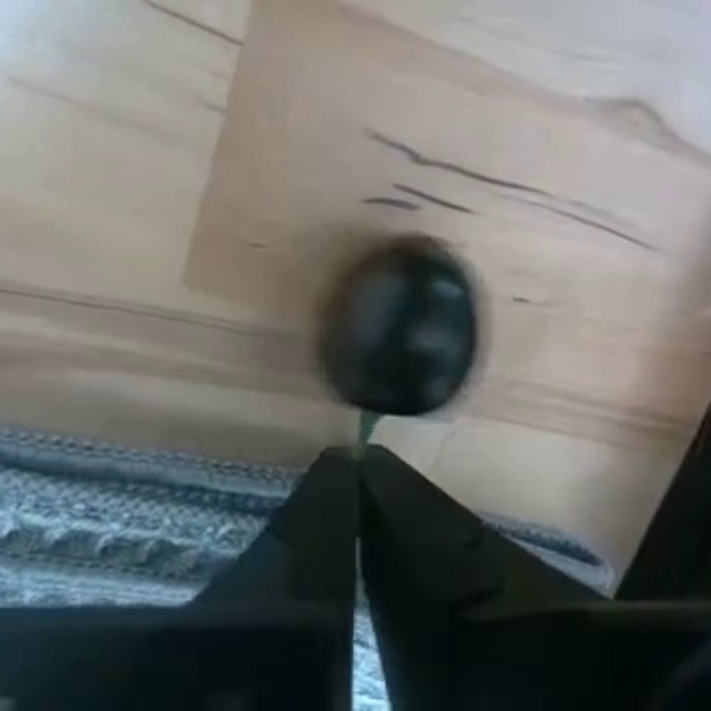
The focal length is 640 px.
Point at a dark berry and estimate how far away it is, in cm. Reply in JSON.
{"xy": [403, 330], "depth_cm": 9.3}
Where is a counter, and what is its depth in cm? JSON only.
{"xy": [14, 178], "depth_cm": 8.5}
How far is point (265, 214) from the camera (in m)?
0.094
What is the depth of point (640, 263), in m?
0.111
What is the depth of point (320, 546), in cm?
7.0
